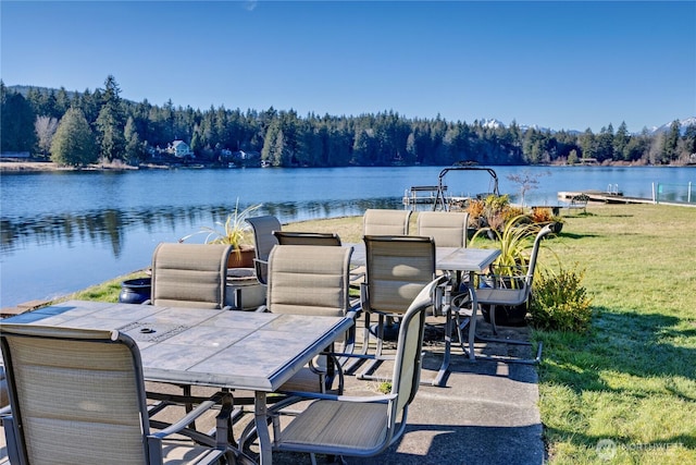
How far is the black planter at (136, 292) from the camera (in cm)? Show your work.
Edges: (119, 294), (151, 294)
Physical size: about 24.2 cm
Apparent size = 151 - 119 = 32 px
Focal length: about 580 px
Distance from the camera = focal length * physical size / apparent size = 580 * 24.2 / 32 = 438.6 cm
